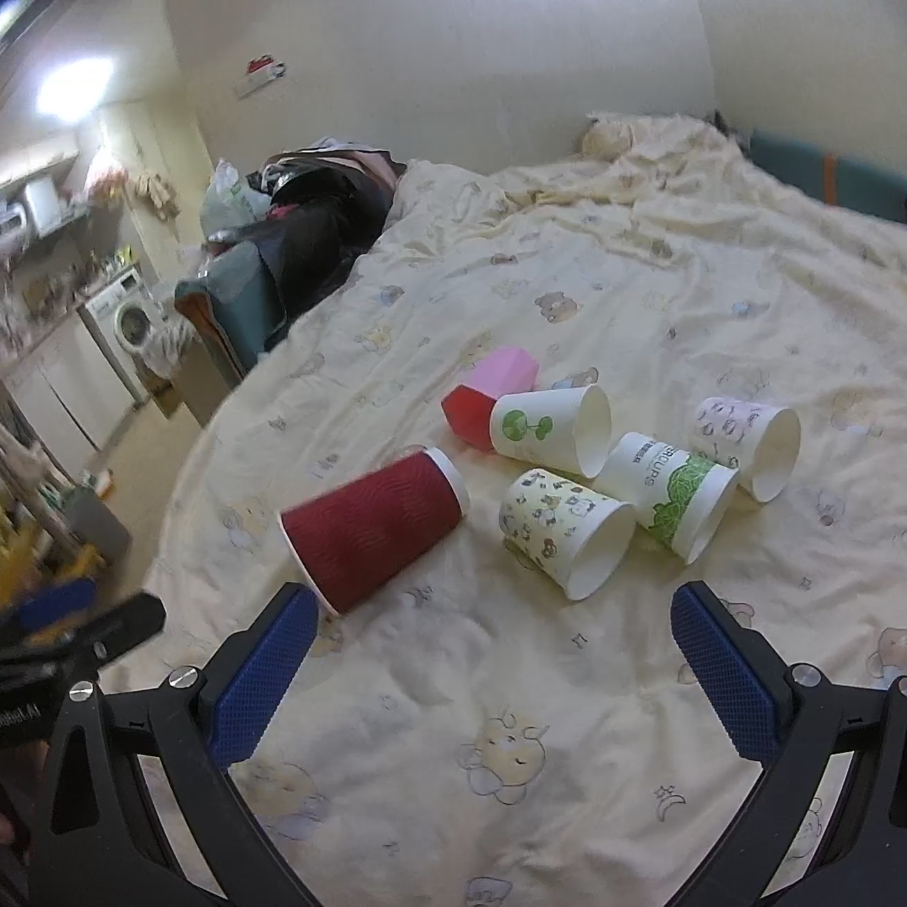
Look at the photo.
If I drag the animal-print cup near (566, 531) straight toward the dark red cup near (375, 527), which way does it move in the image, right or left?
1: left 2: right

1: left

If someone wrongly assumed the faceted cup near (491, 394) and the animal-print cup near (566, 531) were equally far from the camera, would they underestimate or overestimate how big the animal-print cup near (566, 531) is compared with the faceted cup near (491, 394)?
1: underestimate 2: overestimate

2: overestimate

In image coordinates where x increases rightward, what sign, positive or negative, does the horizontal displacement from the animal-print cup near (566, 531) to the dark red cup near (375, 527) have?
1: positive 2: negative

2: negative

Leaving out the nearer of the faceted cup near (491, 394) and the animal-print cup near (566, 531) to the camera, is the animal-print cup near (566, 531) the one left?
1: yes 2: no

2: no

